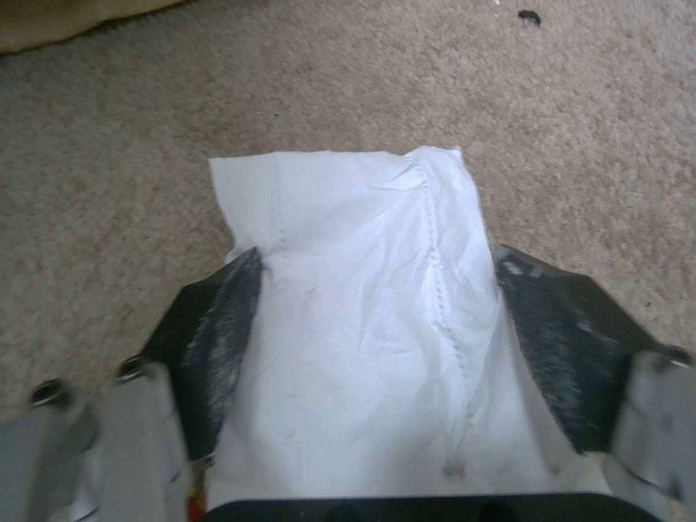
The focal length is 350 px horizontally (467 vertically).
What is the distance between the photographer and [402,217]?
0.464 feet

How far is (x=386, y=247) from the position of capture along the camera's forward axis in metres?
0.137

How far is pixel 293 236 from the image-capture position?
0.444 ft

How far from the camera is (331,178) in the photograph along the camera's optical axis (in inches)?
5.58

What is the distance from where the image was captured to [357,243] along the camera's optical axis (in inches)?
5.40

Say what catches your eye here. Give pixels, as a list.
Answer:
- white tissue (362, 290)

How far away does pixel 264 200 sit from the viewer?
0.448ft

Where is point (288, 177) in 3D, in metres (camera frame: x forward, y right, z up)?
(0.139, -0.023, 0.025)

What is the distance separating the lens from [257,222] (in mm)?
134

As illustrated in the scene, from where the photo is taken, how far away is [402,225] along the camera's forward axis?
0.140 meters
